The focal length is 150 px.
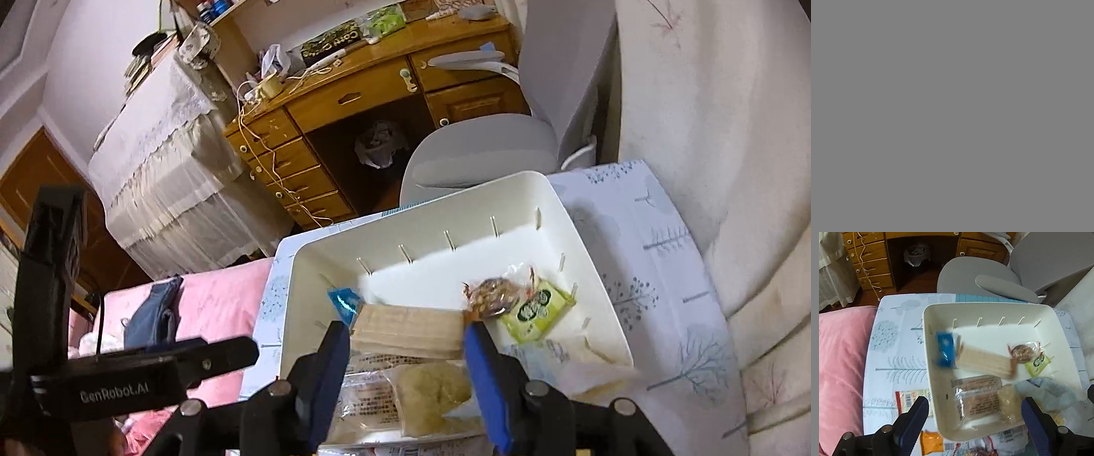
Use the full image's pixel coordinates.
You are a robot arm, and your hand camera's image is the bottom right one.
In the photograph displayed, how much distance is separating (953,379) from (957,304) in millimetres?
154

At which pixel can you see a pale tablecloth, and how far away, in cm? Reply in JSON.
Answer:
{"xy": [893, 351], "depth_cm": 32.9}

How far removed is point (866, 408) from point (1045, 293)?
0.766m

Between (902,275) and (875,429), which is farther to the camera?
(902,275)

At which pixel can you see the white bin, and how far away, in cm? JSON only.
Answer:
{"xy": [1056, 321], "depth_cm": 31.6}

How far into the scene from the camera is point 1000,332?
0.375 metres

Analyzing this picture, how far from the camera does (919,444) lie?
9.84 inches

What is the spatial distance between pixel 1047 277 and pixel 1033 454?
0.617 meters

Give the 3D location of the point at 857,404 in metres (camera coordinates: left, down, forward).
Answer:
(0.350, 0.194, 0.404)

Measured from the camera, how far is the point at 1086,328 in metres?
0.399

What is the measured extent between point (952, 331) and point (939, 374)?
4.34 inches

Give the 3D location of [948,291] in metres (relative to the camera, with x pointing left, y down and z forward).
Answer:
(0.044, -0.253, 0.695)

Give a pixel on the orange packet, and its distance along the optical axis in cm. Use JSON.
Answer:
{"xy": [931, 442], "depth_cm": 24.0}

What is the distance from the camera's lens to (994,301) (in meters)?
0.424

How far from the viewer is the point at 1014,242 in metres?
0.775

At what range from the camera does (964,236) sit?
0.789 metres

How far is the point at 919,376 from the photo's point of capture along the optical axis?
312mm

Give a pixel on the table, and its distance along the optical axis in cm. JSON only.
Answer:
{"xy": [896, 366], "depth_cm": 31.6}

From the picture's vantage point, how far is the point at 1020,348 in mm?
333

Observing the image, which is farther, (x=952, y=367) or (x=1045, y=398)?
(x=952, y=367)

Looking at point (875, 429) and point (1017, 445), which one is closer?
point (1017, 445)
